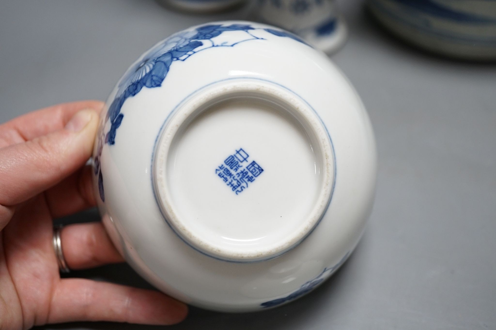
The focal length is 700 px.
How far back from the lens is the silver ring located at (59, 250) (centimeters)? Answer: Roughly 33.4 centimeters from the viewpoint.
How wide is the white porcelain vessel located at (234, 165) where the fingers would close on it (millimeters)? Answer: Roughly 112 millimeters.
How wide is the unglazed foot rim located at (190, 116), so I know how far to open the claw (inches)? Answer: 2.7 inches or so.
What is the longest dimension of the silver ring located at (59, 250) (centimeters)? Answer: It comes to about 2.2 centimeters.
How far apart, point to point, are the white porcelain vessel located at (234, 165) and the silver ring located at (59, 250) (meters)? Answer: Best guess: 0.115 meters.
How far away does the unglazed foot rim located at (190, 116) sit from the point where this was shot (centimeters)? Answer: The unglazed foot rim located at (190, 116) sits about 26.3 centimeters away.
